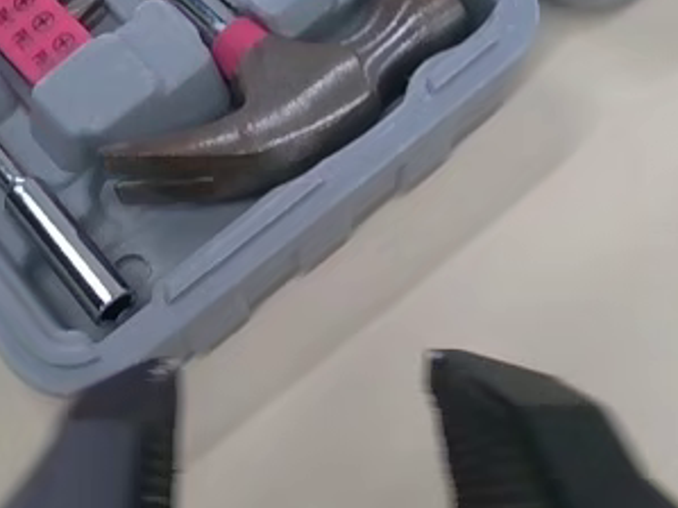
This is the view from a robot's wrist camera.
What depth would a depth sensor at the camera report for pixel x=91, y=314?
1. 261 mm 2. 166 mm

2

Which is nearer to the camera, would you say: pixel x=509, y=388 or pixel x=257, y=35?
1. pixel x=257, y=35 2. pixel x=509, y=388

2

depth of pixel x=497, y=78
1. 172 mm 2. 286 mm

1

